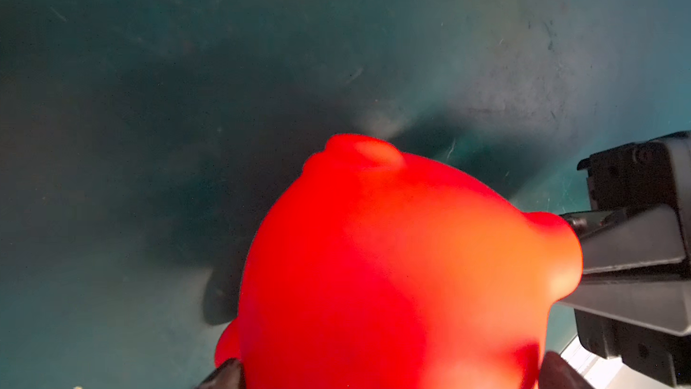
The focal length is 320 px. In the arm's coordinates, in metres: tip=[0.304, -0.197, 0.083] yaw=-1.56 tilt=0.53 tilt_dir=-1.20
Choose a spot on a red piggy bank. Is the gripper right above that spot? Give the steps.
Red piggy bank: at (403, 283)
Where the gripper would land: (390, 346)
Gap right in the image ≈ -0.001 m
Gap up in the image ≈ 0.027 m
Image right, in the arm's axes = (cos(yaw), sin(yaw)) = (cos(-1.56), sin(-1.56)) = (0.011, -1.000)
Image up, in the arm's axes = (-sin(yaw), cos(yaw)) = (1.000, 0.011)
Move = gap right · image right + gap up · image up = -0.001 · (0.011, -1.000) + 0.027 · (1.000, 0.011) = (0.027, 0.001) m
New position = tip + move = (0.304, -0.197) + (0.027, 0.001) = (0.331, -0.196) m
Distance to move = √(0.027² + 0.001²) = 0.027 m
Lined up (within 0.02 m)? 0.027 ≥ 0.02, so no
